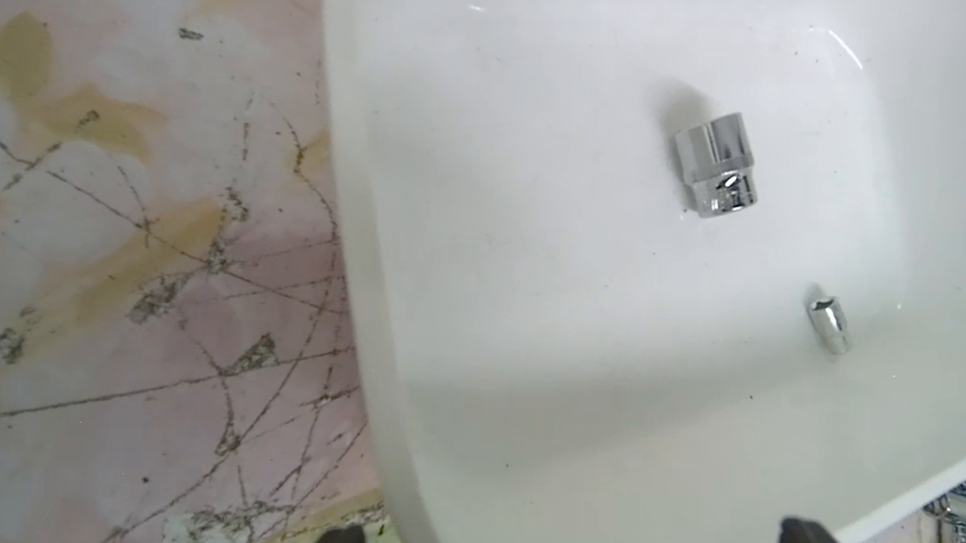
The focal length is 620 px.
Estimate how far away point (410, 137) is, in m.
0.176
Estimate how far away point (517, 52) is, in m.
0.194
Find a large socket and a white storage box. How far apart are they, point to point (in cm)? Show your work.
Large socket: at (715, 171), depth: about 21.1 cm
White storage box: at (428, 246), depth: about 17.4 cm
Offset in the image plane: about 9.2 cm
Depth offset = 21.1 - 17.4 = 3.7 cm
Total distance = sqrt(offset in the image plane^2 + depth offset^2) = sqrt(9.2^2 + 3.7^2) = 9.9 cm
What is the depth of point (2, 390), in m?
0.133
